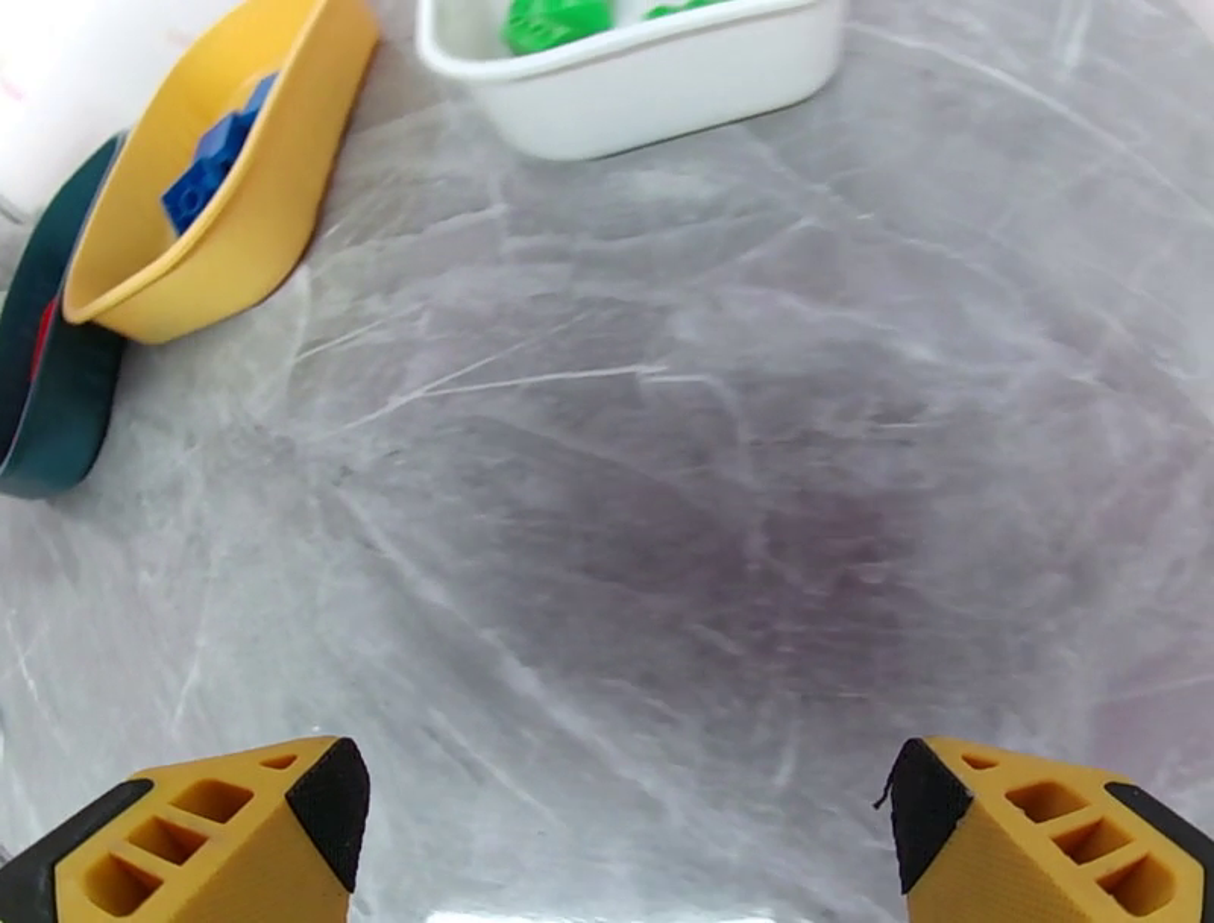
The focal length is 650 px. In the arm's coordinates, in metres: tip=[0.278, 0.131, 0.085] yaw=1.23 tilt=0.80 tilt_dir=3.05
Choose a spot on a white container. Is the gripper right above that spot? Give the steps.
White container: pixel (635, 84)
Where the gripper would land: (703, 726)
Error right in the picture ~ -0.006 m
Error up in the picture ~ 0.189 m
Picture right, in the arm's axes = (cos(yaw), sin(yaw)) = (cos(1.23), sin(1.23)) = (0.334, 0.942)
Picture up, in the arm's axes = (-sin(yaw), cos(yaw)) = (-0.942, 0.334)
Move = error right * picture right + error up * picture up = -0.006 * (0.334, 0.942) + 0.189 * (-0.942, 0.334) = (-0.180, 0.057) m
Goal = tip + move = (0.278, 0.131) + (-0.180, 0.057) = (0.098, 0.188) m
Distance to move = sqrt((-0.180)**2 + 0.057**2) = 0.189 m
Lined up (within 0.02 m)? 0.189 >= 0.02, so no
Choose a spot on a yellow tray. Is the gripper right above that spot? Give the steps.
Yellow tray: pixel (149, 283)
Where the gripper would land: (703, 726)
Error right in the picture ~ -0.203 m
Error up in the picture ~ 0.149 m
Picture right, in the arm's axes = (cos(yaw), sin(yaw)) = (cos(1.23), sin(1.23)) = (0.334, 0.942)
Picture up, in the arm's axes = (-sin(yaw), cos(yaw)) = (-0.942, 0.334)
Move = error right * picture right + error up * picture up = -0.203 * (0.334, 0.942) + 0.149 * (-0.942, 0.334) = (-0.208, -0.141) m
Goal = tip + move = (0.278, 0.131) + (-0.208, -0.141) = (0.070, -0.010) m
Distance to move = sqrt((-0.208)**2 + (-0.141)**2) = 0.251 m
Lined up (within 0.02 m)? 0.251 >= 0.02, so no
